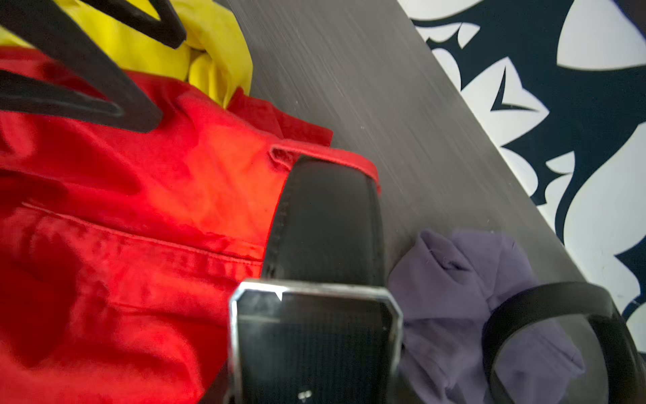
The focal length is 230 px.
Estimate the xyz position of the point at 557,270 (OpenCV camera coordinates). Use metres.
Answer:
(0.390, 0.100, 0.359)

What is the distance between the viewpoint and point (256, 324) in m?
0.055

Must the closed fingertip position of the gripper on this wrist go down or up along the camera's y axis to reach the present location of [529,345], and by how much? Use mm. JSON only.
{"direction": "down", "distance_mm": 110}

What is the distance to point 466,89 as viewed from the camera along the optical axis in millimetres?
431

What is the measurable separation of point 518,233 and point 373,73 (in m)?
0.348

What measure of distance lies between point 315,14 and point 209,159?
41.8cm

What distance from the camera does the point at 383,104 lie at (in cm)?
39.1

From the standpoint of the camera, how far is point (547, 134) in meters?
0.361

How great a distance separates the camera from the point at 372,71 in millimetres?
407

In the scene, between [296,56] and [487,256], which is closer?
[487,256]

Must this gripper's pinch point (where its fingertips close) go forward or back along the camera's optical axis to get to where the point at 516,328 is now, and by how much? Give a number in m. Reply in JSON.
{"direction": "forward", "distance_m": 0.145}

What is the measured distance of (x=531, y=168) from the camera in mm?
397

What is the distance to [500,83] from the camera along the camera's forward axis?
0.386 meters

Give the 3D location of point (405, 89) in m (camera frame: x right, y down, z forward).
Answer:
(0.169, -0.192, 0.409)

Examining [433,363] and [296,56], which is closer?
[433,363]

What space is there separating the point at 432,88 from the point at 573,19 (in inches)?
6.78

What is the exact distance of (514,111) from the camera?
38.6cm

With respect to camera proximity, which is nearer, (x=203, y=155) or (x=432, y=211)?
(x=203, y=155)

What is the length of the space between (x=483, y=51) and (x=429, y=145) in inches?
7.11

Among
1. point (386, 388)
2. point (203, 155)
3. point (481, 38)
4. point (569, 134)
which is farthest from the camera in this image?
point (481, 38)

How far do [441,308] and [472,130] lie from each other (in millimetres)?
313

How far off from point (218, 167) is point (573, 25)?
1.549 feet

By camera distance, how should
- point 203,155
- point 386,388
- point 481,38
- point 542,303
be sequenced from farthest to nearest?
point 481,38 → point 542,303 → point 203,155 → point 386,388

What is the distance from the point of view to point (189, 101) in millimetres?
138

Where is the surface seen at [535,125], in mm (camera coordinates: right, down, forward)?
(366, -120, 370)

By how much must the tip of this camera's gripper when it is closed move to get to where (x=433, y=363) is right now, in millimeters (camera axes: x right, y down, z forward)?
(131, 111, 149)

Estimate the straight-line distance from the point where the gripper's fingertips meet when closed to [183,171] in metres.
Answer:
0.126
